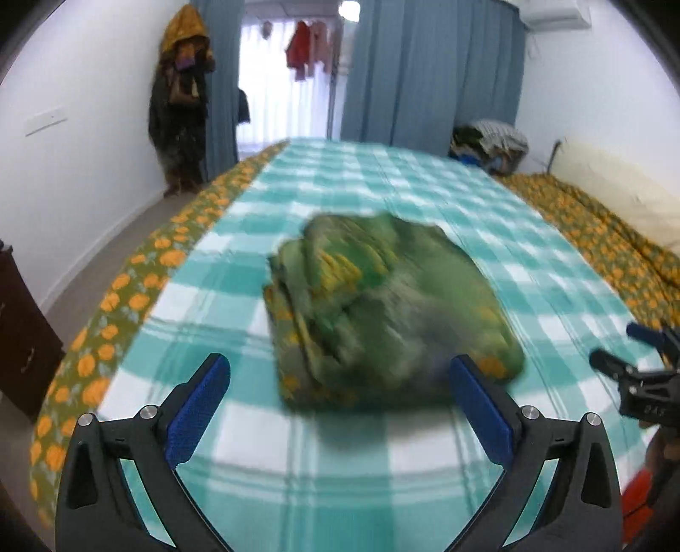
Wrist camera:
> Guess how far point x=471, y=276 is from the lens. Measure in m.
0.279
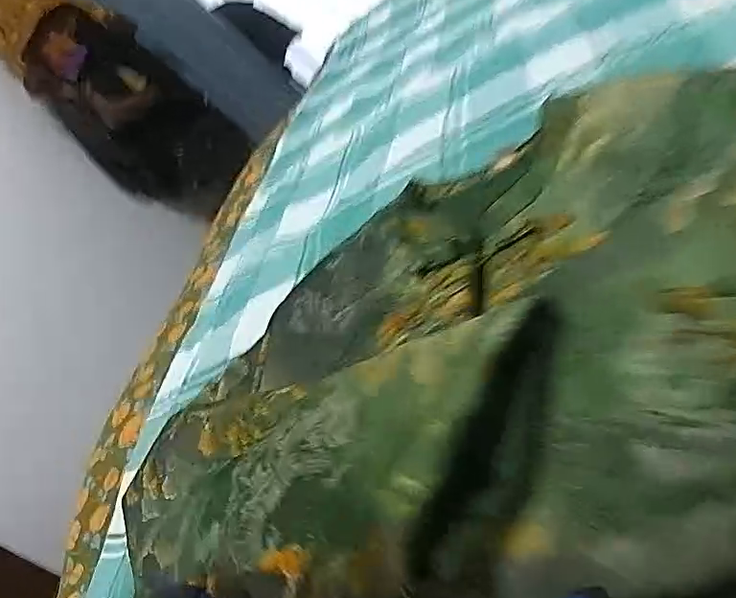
> Guess how far point x=346, y=4 is from the lens. Measure in m.
2.805
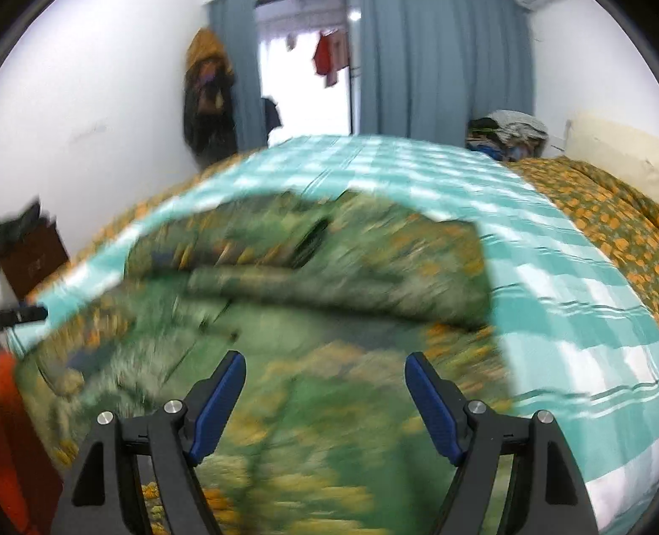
> Guess how far point x=180, y=350 is from the lens. Measure in m.
0.192
